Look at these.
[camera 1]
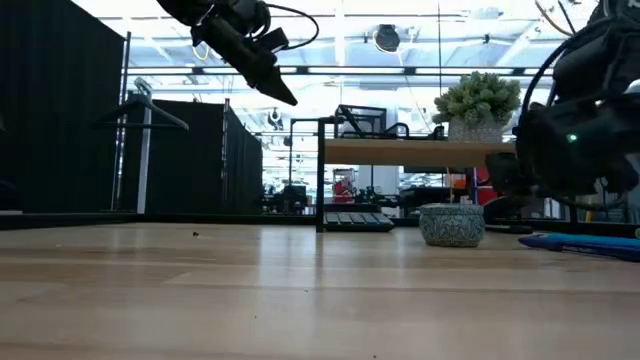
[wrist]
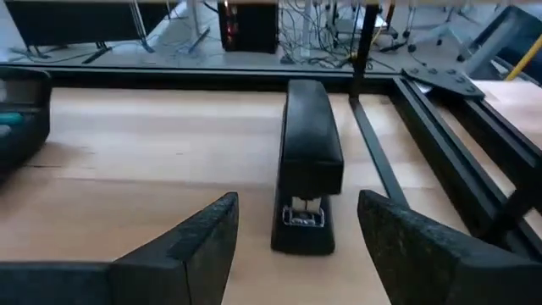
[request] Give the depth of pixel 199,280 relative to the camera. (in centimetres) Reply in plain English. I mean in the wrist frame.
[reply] Relative to the camera, pixel 199,280 sits at a depth of 6.4 cm.
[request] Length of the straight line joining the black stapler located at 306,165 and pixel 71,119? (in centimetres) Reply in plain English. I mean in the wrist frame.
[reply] The direct distance between the black stapler located at 306,165 and pixel 71,119 works out to 25.1 cm.
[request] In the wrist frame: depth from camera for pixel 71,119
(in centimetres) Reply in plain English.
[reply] Looking through the camera, pixel 71,119 is about 26.5 cm away.
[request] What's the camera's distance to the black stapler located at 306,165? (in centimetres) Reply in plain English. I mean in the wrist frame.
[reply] In camera coordinates, the black stapler located at 306,165 has a depth of 14.0 cm.
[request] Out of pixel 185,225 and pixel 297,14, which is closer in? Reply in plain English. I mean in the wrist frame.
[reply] Looking at pixel 185,225 and pixel 297,14, the camera sits closer to pixel 185,225.
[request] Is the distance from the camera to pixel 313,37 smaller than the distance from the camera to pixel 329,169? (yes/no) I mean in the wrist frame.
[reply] no
